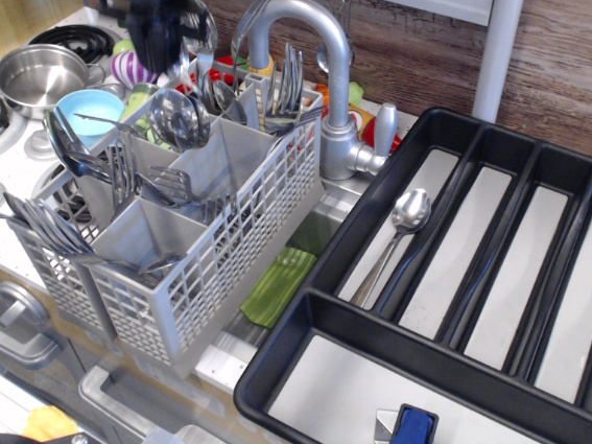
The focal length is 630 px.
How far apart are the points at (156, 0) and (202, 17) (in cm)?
3.7
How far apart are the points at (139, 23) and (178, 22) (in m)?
0.031
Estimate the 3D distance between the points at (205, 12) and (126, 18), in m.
0.068
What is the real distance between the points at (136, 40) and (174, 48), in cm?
3.5
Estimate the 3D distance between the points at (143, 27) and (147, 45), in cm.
2.0
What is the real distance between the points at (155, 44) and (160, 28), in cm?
1.8
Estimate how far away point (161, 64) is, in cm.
53.4
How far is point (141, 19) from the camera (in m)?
0.517
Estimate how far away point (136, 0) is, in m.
0.501
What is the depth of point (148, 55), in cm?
54.2
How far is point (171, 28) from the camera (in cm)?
51.6
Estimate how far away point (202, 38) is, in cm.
51.2
